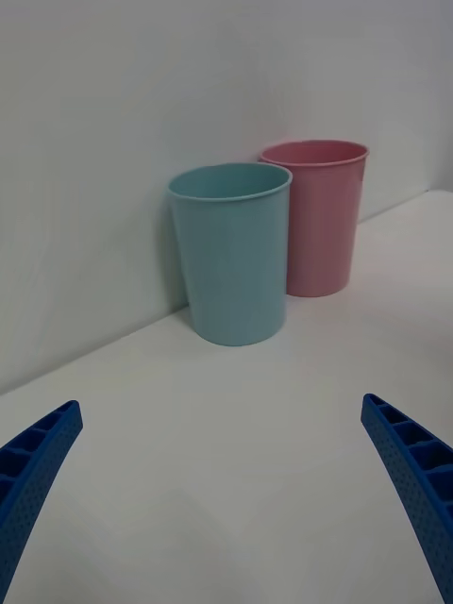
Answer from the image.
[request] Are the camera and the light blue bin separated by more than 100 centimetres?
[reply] no
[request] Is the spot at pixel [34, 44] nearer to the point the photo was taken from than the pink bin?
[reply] yes
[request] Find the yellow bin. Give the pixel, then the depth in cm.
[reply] I'd need a view that shows the yellow bin, and this one doesn't.
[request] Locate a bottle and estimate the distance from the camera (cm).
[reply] I can't see the bottle here.
